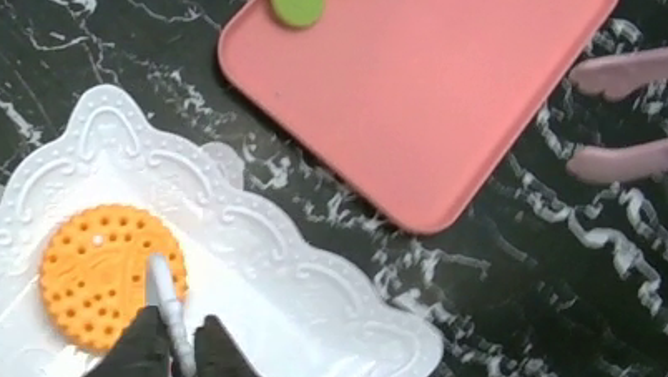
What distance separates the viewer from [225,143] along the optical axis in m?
0.52

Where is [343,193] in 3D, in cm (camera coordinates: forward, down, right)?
(54.3, 0.4, 0.5)

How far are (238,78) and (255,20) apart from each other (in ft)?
0.17

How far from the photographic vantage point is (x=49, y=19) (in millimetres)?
502

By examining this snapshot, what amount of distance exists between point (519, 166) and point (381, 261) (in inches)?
5.54

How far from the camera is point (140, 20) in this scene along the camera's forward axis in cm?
52.6

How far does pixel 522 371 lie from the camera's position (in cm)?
55.2

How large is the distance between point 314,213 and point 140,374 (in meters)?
0.43

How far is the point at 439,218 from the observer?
1.828 ft

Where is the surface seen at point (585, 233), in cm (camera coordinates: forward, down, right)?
(60.1, 3.6, 19.0)

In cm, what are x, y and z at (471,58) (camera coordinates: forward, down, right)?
(60.5, -10.1, 10.4)

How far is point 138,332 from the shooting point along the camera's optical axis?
0.12 m

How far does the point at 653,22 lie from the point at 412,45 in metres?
0.23

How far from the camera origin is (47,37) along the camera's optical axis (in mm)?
498

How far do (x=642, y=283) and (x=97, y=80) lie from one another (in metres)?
0.44

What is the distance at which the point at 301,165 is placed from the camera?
21.16 inches

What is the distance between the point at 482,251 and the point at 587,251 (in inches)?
3.45

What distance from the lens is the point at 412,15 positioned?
0.60 metres
